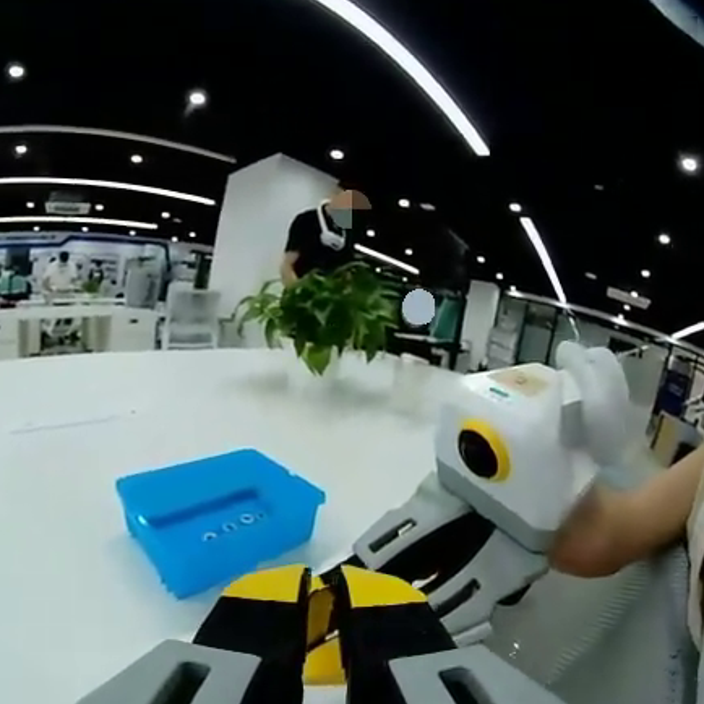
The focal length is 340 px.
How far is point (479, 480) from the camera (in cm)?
13.4
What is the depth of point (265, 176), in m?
2.93
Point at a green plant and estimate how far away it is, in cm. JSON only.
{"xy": [343, 310], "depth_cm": 75.0}
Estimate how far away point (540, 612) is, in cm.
23.6
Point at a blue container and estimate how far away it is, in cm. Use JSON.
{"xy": [216, 516], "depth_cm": 32.7}
